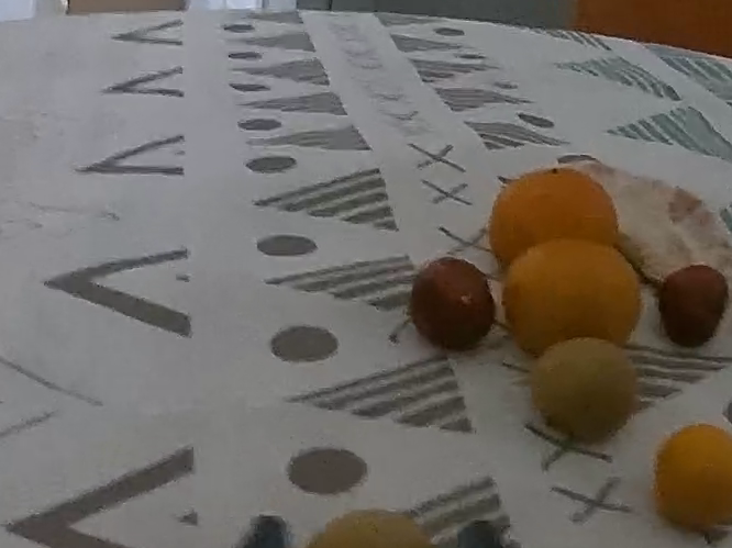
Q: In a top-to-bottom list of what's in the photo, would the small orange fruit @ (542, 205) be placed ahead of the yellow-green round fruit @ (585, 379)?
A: Yes
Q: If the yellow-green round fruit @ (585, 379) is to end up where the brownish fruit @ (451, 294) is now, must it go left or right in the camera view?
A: Left
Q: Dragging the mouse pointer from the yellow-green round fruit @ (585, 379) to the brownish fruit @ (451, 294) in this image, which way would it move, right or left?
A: Left
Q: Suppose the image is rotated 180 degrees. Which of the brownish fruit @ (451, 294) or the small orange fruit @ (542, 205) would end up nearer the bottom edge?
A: The small orange fruit
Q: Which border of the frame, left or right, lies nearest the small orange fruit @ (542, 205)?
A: Right
